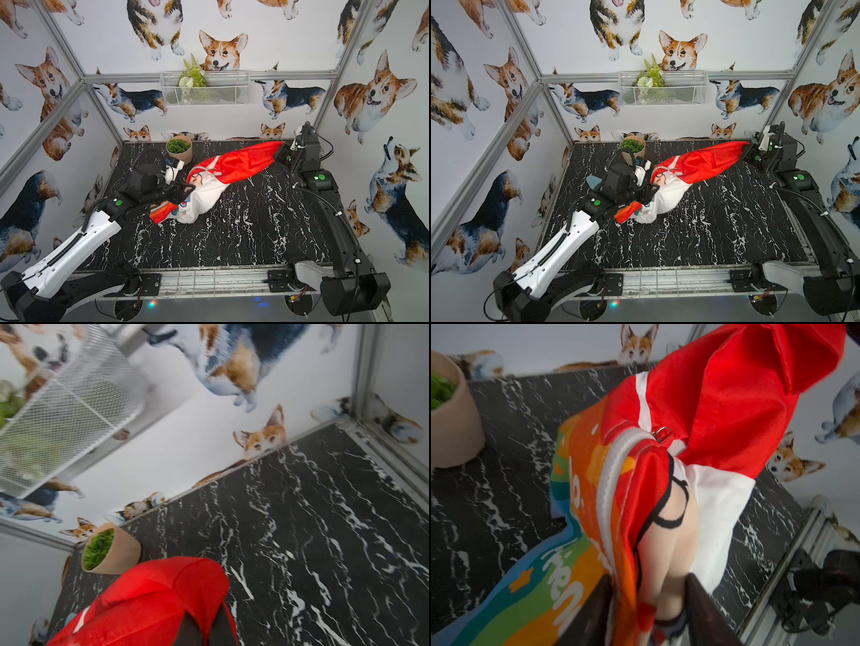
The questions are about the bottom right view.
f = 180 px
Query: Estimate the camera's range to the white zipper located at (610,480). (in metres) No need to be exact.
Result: 0.09
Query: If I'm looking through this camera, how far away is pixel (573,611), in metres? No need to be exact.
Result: 0.08
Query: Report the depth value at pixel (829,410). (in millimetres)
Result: 473
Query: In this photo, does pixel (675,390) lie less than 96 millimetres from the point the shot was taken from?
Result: No.
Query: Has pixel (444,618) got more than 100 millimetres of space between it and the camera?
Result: Yes.
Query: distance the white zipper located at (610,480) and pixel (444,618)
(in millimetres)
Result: 336
